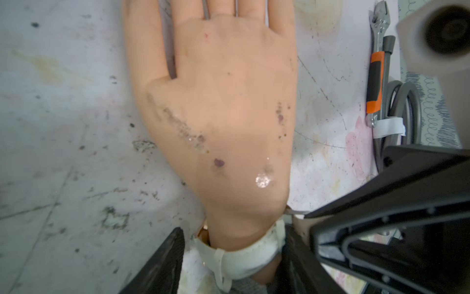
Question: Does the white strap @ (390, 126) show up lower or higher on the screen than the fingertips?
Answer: In the shot, the white strap @ (390, 126) appears higher than the fingertips.

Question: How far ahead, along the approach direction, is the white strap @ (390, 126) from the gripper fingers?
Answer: Roughly 0.173 m ahead of the tips.

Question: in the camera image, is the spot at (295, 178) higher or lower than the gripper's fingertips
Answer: In the camera image, the spot at (295, 178) appears higher than the gripper's fingertips.

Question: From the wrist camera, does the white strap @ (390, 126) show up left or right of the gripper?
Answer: Should be right.

